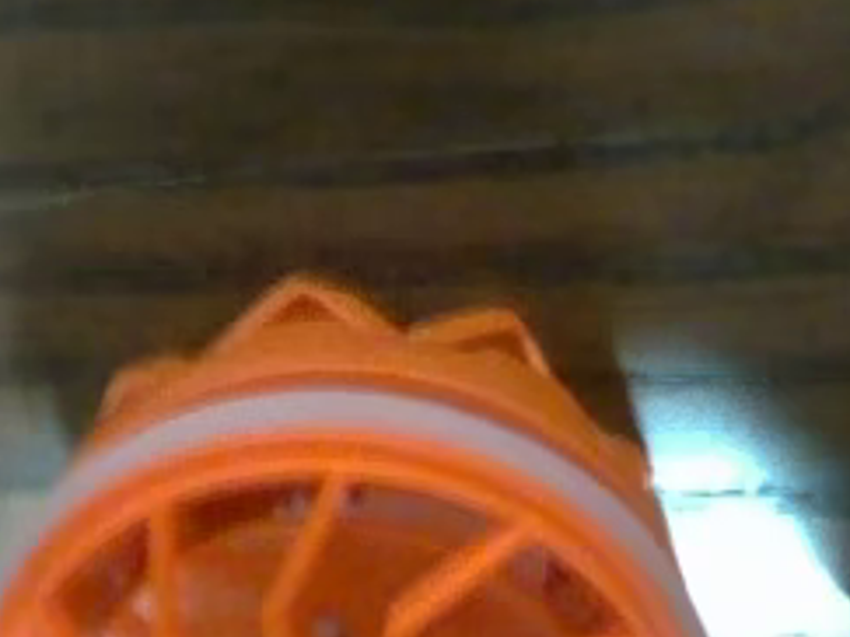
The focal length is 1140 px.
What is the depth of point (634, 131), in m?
0.087
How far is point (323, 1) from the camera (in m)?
0.085
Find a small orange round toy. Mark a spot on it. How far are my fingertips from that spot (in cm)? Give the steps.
Where the fingertips would meet: at (369, 571), depth ≈ 9.5 cm
Small orange round toy: at (341, 603), depth ≈ 7.4 cm
Forward = object depth − fingertip depth = 7.4 − 9.5 = -2.1 cm
Right of the fingertips ≈ -0.2 cm
Down from the fingertips ≈ -0.5 cm
Distance = √(forward² + right² + down²) = √((-2.1)² + (-0.2)² + (-0.5)²) = 2.2 cm
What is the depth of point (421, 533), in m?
0.072
